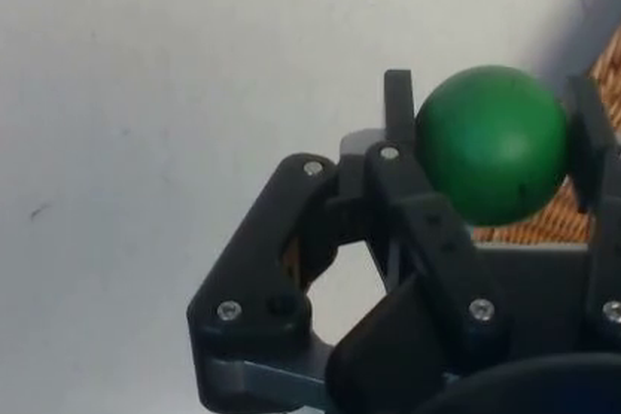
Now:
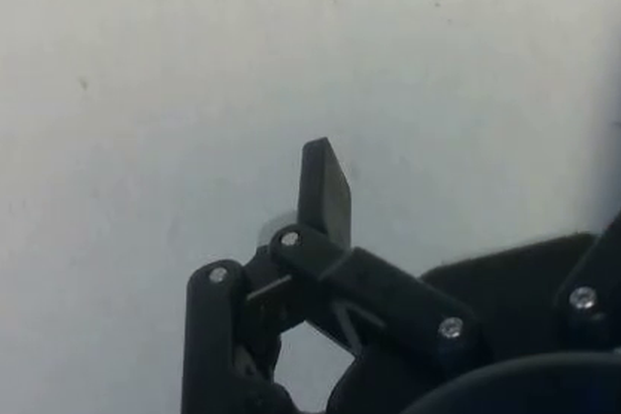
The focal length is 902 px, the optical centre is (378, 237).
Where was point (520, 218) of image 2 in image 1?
[474, 53]
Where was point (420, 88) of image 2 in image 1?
out of view
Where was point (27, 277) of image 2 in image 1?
out of view
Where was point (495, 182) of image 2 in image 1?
[467, 15]
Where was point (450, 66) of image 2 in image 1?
out of view
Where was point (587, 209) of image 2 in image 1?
[529, 62]
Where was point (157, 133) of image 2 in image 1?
out of view
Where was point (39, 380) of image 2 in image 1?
out of view
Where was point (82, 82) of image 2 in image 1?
out of view
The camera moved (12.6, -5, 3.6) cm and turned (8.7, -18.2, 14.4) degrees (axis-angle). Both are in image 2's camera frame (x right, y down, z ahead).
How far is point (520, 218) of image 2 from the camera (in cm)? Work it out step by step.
Same point in image 1: (474, 53)
Lens distortion: small
Corrected for the turn = (474, 53) rotated by (-8.7, 18.2, -14.4) degrees = (740, 126)
Disparity in x = 740 - 520 = 220 px
Pixels from centre = 740 - 378 = 362 px
Depth = (focal length * move right - pixels from centre * move ahead) / disparity = (902 * 12.6 - 362 * 3.6) / 220 = (11365.2 - 1303.2) / 220 = 10062 / 220 = 45.7 cm
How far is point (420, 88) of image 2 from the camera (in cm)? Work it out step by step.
Same point in image 1: out of view, so can't triangulate
Estimated depth ~ 43.0 cm
